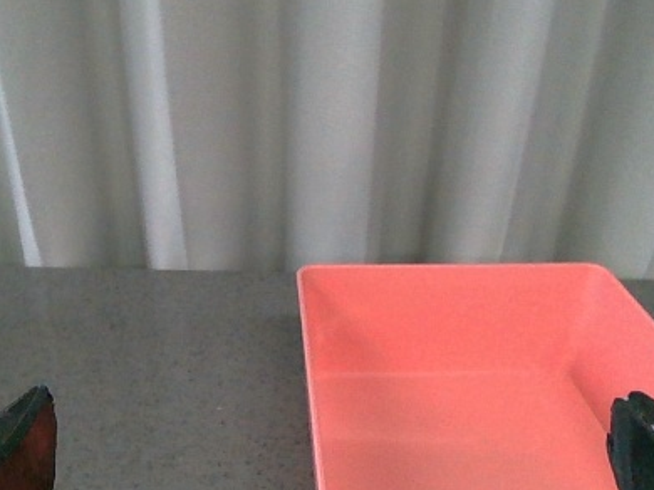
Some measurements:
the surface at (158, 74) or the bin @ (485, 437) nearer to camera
the bin @ (485, 437)

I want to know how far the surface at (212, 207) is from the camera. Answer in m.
0.682 metres

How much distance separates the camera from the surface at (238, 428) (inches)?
19.5 inches

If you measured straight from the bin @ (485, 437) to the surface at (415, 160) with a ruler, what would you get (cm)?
29.6 centimetres

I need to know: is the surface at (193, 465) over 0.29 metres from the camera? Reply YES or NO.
YES

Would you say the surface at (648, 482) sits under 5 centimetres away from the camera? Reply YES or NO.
NO

